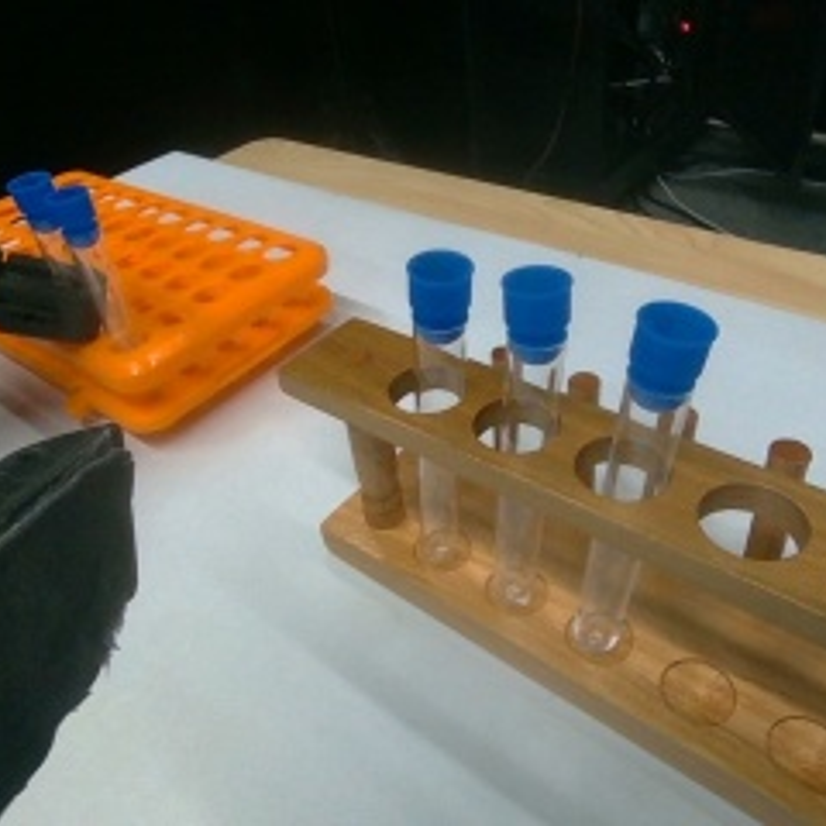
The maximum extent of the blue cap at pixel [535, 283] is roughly 2.2 centimeters.
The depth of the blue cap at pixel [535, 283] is 16.9 centimeters.
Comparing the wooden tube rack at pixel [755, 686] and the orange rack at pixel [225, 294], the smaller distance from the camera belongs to the wooden tube rack.
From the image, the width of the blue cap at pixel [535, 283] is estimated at 1.4 centimeters.
